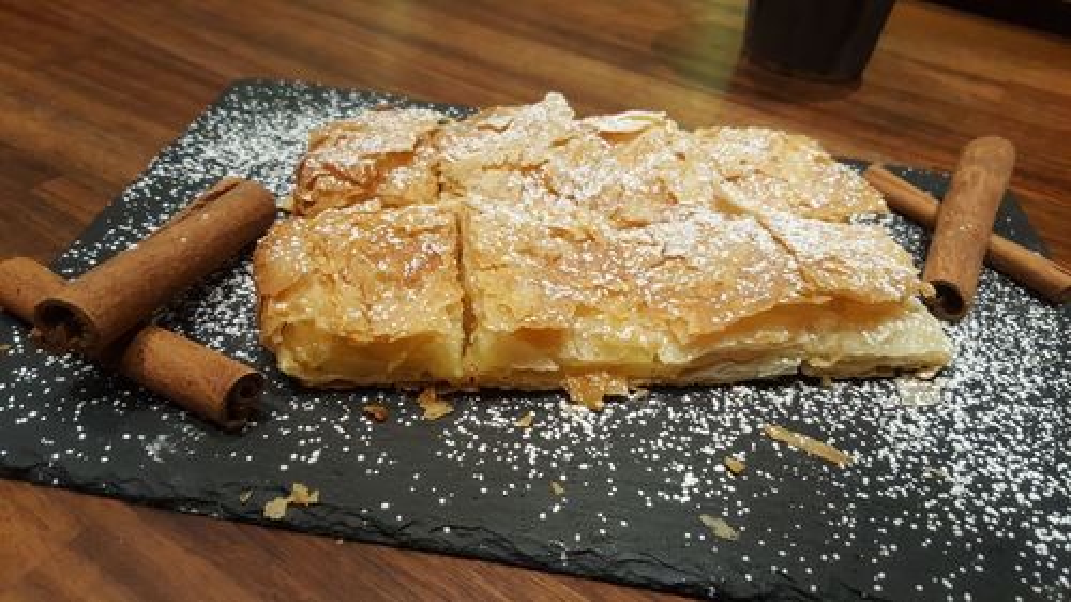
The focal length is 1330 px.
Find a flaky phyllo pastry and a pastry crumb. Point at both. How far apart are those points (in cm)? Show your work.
Flaky phyllo pastry: at (583, 256), depth ≈ 40.5 cm
Pastry crumb: at (808, 444), depth ≈ 38.5 cm
Gap across the image ≈ 8.5 cm
Depth gap = 40.5 − 38.5 = 2.0 cm
Distance = √(gap across the image² + depth gap²) = √(8.5² + 2.0²) = 8.7 cm
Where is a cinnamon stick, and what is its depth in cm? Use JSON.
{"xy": [155, 268], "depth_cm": 37.9}
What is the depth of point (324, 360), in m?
0.38
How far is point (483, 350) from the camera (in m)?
0.38
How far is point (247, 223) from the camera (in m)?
0.41
